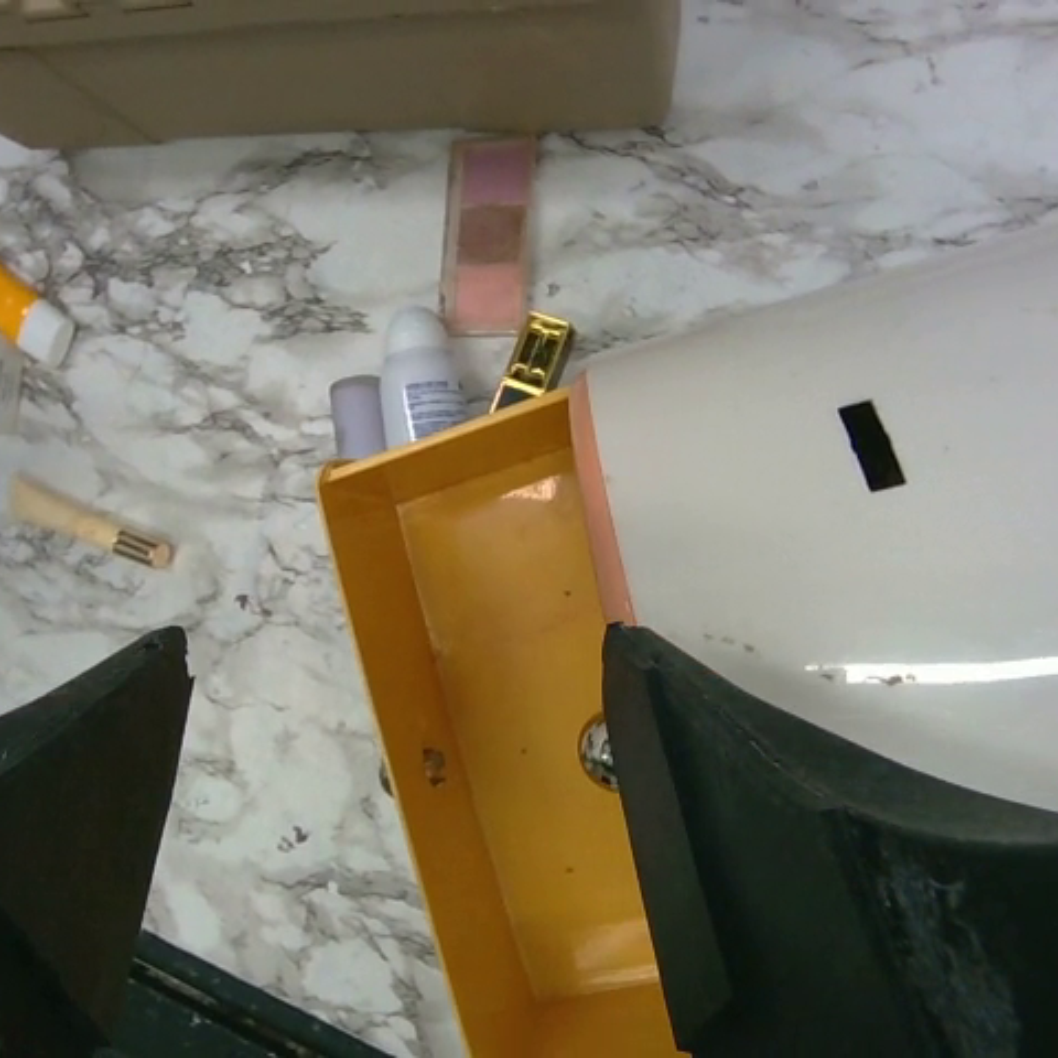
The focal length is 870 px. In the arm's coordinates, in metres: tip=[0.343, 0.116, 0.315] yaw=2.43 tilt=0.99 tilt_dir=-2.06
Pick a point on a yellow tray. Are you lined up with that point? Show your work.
Yellow tray: pixel (457, 534)
Where the gripper would land if lowered straight down: (587, 624)
Error right in the picture ≈ -0.052 m
Error up in the picture ≈ 0.037 m
Picture right, in the arm's axes = (cos(yaw), sin(yaw)) = (cos(2.43), sin(2.43)) = (-0.757, 0.653)
Picture up, in the arm's axes = (-sin(yaw), cos(yaw)) = (-0.653, -0.757)
Move = error right * picture right + error up * picture up = -0.052 * (-0.757, 0.653) + 0.037 * (-0.653, -0.757) = (0.015, -0.062) m
New position = tip + move = (0.343, 0.116) + (0.015, -0.062) = (0.358, 0.054) m
Distance to move = sqrt(0.015^2 + (-0.062)^2) = 0.064 m
Lined up (within 0.02 m)? 0.064 >= 0.02, so no
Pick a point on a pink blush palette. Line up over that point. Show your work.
Pink blush palette: pixel (492, 170)
Where the gripper would land if lowered straight down: (587, 624)
Error right in the picture ≈ -0.058 m
Error up in the picture ≈ 0.238 m
Picture right, in the arm's axes = (cos(yaw), sin(yaw)) = (cos(2.43), sin(2.43)) = (-0.757, 0.653)
Picture up, in the arm's axes = (-sin(yaw), cos(yaw)) = (-0.653, -0.757)
Move = error right * picture right + error up * picture up = -0.058 * (-0.757, 0.653) + 0.238 * (-0.653, -0.757) = (-0.112, -0.218) m
New position = tip + move = (0.343, 0.116) + (-0.112, -0.218) = (0.231, -0.102) m
Distance to move = sqrt((-0.112)^2 + (-0.218)^2) = 0.245 m
Lined up to begin with (within 0.02 m)? 0.245 >= 0.02, so no
